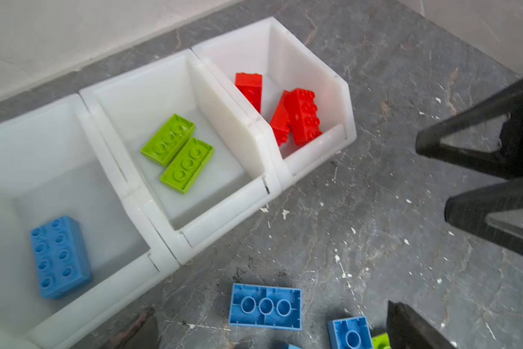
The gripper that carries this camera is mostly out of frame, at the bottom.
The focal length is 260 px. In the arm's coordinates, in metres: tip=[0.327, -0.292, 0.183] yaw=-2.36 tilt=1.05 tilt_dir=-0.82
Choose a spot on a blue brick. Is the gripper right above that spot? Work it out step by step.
Blue brick: pixel (263, 306)
Spot straight below the gripper: (265, 345)
Error right in the picture ≈ -0.004 m
Error up in the picture ≈ 0.029 m
Picture right, in the arm's axes = (cos(yaw), sin(yaw)) = (cos(-2.36), sin(-2.36)) = (-0.710, -0.704)
Picture up, in the arm's axes = (-sin(yaw), cos(yaw)) = (0.704, -0.710)
Move = error right × picture right + error up × picture up = -0.004 × (-0.710, -0.704) + 0.029 × (0.704, -0.710) = (0.023, -0.018) m
Target = tip + move = (0.327, -0.292) + (0.023, -0.018) = (0.350, -0.310) m
Distance to move = √(0.023² + (-0.018)²) = 0.029 m
Lined up (within 0.02 m)? 0.029 ≥ 0.02, so no
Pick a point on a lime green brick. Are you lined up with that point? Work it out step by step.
Lime green brick: pixel (174, 134)
Spot straight below the gripper: (265, 345)
Error right in the picture ≈ -0.114 m
Error up in the picture ≈ 0.207 m
Picture right, in the arm's axes = (cos(yaw), sin(yaw)) = (cos(-2.36), sin(-2.36)) = (-0.710, -0.704)
Picture up, in the arm's axes = (-sin(yaw), cos(yaw)) = (0.704, -0.710)
Move = error right × picture right + error up × picture up = -0.114 × (-0.710, -0.704) + 0.207 × (0.704, -0.710) = (0.227, -0.067) m
Target = tip + move = (0.327, -0.292) + (0.227, -0.067) = (0.554, -0.359) m
Distance to move = √(0.227² + (-0.067)²) = 0.237 m
Lined up (within 0.02 m)? 0.237 ≥ 0.02, so no
